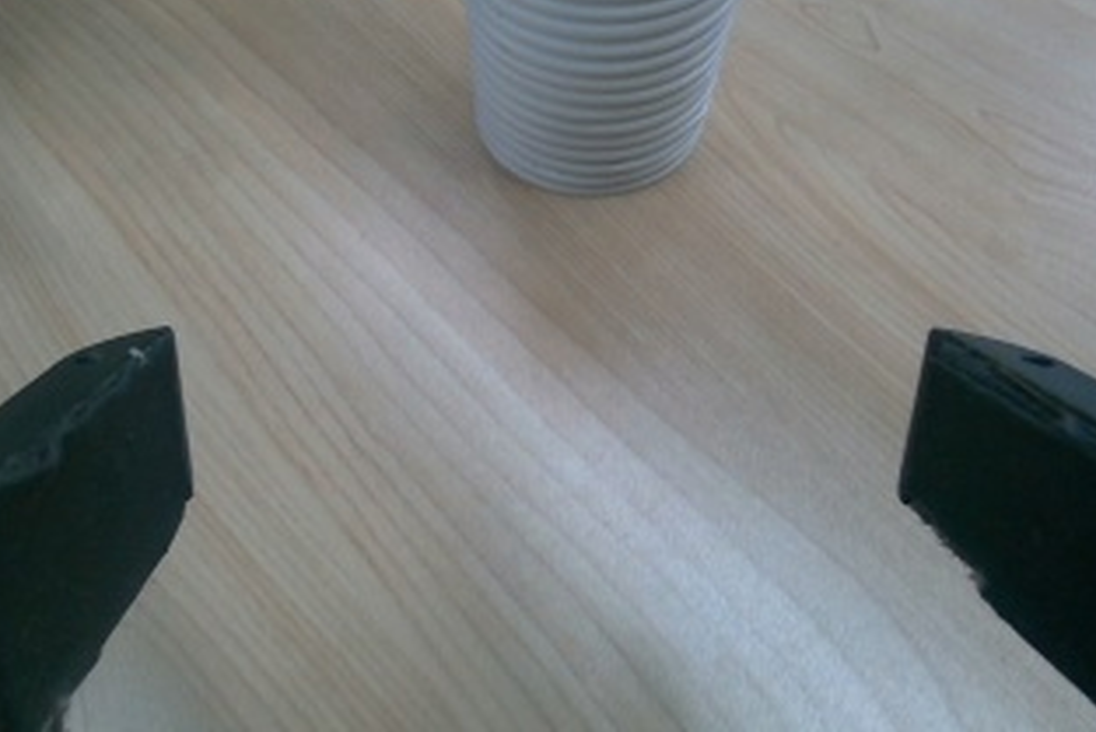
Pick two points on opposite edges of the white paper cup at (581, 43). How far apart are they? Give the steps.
Physical size ≈ 6.4 cm
Opposite edges: (474, 43), (723, 43)
Size in the image = 723 − 474 = 249 px
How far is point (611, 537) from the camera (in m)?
0.176
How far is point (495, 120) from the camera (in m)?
0.222
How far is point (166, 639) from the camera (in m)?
0.171
